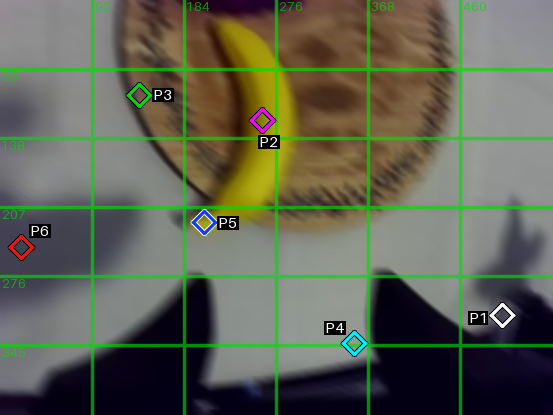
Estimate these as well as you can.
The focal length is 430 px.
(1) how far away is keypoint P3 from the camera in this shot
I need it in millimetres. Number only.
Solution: 288
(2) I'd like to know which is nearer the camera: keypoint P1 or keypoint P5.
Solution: keypoint P5
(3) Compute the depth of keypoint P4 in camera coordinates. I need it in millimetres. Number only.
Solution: 398
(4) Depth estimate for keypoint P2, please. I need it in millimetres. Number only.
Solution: 303
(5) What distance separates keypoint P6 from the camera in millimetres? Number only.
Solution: 267
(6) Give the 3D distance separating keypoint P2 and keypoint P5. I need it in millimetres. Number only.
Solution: 83
